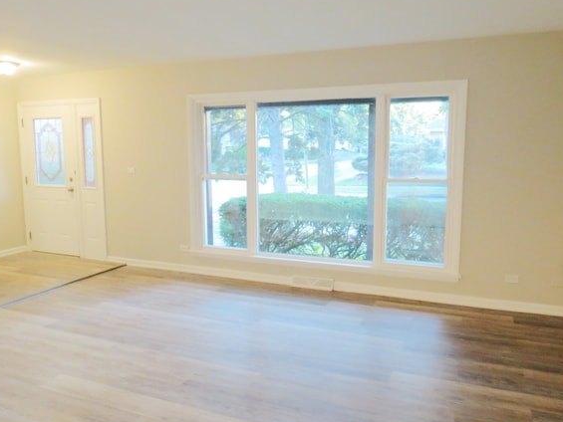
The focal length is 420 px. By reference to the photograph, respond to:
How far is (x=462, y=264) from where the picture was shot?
408 centimetres

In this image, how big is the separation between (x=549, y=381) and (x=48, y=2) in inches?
166

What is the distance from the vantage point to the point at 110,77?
5.35 metres

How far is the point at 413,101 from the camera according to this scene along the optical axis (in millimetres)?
4163

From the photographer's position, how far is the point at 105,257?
227 inches

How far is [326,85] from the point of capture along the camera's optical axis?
4.34 metres

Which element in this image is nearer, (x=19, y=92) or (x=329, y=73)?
(x=329, y=73)

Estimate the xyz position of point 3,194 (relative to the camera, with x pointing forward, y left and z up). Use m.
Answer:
(6.03, 4.02, 0.24)

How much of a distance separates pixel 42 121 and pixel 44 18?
320 cm

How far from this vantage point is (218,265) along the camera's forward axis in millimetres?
5108

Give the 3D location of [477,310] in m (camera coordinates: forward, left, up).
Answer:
(3.98, -1.86, -0.94)

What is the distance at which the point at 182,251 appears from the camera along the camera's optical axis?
525 centimetres

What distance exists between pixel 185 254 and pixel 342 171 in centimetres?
221

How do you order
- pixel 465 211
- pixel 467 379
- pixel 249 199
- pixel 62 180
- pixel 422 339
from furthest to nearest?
pixel 62 180 → pixel 249 199 → pixel 465 211 → pixel 422 339 → pixel 467 379

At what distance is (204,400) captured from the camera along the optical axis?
2.53 m

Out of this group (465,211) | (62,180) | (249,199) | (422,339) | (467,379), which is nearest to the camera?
(467,379)

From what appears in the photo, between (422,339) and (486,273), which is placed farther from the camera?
(486,273)

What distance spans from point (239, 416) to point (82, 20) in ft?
10.3

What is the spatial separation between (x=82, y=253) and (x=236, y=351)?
379cm

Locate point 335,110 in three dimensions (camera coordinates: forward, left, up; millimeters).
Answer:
(4494, -577, 1074)

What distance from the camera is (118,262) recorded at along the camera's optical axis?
5647mm

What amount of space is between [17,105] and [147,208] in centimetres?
271
